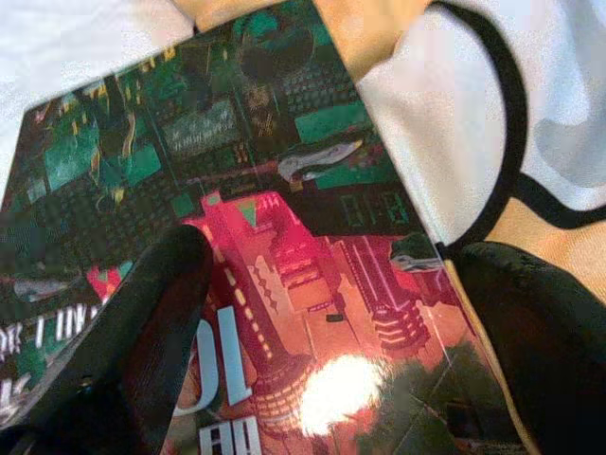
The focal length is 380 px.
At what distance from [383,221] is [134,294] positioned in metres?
0.061

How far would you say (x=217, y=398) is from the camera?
3.60 inches

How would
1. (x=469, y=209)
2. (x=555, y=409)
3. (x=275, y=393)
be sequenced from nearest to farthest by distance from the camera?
(x=555, y=409)
(x=275, y=393)
(x=469, y=209)

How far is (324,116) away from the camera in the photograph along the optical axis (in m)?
0.116

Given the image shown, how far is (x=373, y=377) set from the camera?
0.279 ft

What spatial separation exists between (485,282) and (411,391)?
0.029 meters

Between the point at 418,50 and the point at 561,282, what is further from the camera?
the point at 418,50

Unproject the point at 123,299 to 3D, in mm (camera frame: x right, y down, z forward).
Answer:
(-31, 13, 67)

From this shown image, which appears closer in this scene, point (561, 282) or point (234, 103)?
point (561, 282)

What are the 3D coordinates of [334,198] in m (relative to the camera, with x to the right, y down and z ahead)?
(0.009, -0.007, 0.105)

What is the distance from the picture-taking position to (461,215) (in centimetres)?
10.8

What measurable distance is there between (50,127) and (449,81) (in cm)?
13.6

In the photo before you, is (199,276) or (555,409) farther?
(199,276)

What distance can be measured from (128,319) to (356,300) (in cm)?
5.2

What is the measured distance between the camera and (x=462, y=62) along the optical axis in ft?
0.406

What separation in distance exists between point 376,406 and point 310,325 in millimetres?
23

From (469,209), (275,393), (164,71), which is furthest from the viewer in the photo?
(164,71)

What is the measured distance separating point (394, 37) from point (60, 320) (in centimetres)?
13.8

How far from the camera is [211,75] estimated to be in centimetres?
12.8

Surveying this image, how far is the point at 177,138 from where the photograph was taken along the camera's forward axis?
0.123 m

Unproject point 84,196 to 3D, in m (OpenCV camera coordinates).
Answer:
(-0.068, -0.009, 0.121)

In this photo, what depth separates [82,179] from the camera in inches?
4.87

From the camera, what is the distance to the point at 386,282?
0.309ft
